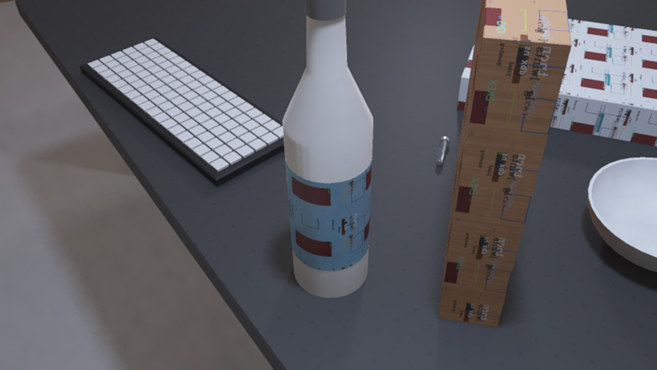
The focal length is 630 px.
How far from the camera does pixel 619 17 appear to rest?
3.471 feet

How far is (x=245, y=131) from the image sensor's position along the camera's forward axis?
2.641 ft

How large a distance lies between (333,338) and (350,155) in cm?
18.4

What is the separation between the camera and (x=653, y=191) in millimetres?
704

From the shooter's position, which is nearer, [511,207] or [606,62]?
[511,207]

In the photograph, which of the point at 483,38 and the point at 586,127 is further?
the point at 586,127

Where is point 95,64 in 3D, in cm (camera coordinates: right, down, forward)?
(-34.6, -17.8, 93.6)

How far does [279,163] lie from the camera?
0.782 metres

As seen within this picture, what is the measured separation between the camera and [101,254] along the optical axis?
182.1 cm

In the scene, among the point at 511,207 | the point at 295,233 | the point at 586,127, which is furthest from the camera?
the point at 586,127

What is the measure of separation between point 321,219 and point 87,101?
19.91 inches

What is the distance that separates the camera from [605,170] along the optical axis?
2.253ft

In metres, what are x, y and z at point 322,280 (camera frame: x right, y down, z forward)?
(-0.006, 0.091, 0.606)

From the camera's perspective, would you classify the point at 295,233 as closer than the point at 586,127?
Yes

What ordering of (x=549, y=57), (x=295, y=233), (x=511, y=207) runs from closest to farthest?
(x=549, y=57)
(x=511, y=207)
(x=295, y=233)

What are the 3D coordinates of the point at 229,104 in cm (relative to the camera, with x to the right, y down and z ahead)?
(-13.3, -10.8, 85.1)

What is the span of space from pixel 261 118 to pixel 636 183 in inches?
18.01

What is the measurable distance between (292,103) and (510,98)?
0.174 metres

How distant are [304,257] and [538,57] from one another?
288mm

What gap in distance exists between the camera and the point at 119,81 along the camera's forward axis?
901 mm

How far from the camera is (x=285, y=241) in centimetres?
68.1

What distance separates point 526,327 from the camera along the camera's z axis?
1.942 feet

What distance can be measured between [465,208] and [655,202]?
32.3 centimetres
